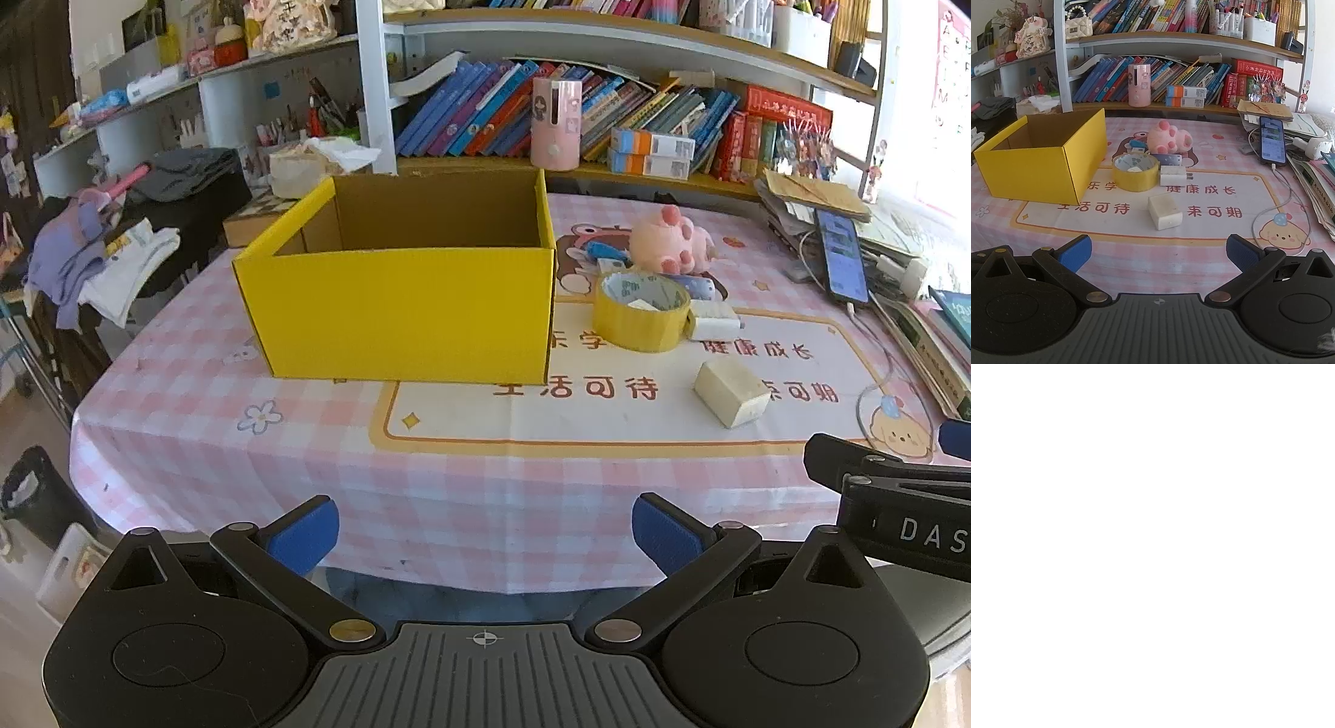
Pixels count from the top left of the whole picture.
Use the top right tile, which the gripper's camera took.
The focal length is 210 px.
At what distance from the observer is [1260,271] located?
65 mm

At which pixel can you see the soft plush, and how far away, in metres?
(1169,138), 0.467 metres

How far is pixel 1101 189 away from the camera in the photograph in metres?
0.401

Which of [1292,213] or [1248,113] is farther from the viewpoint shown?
[1248,113]

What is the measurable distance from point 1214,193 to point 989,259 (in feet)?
1.240

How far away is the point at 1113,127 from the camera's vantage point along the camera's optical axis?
2.213 ft

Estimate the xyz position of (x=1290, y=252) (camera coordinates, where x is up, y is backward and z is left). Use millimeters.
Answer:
(-111, -265, -218)

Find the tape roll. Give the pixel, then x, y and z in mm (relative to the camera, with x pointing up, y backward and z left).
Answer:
[1135, 175], at (13, -378, 32)

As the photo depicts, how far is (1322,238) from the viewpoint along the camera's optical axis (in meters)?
0.277

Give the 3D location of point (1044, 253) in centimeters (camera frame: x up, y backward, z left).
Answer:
(-3.1, -7.9, 4.8)

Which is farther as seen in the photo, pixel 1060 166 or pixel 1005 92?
pixel 1005 92

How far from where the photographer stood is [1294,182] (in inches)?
16.39

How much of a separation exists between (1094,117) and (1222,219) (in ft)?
1.049

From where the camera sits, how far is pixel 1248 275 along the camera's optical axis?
0.210 feet

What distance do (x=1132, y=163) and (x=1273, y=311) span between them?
414mm

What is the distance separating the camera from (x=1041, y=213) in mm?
343

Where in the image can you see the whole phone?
(1272, 142)

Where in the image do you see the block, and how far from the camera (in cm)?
(1165,211), 31.7 cm

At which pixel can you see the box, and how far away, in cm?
(1033,173), 32.5 cm

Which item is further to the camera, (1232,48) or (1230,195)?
(1232,48)

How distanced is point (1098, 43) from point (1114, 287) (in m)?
0.863

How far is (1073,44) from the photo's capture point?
2.225 ft
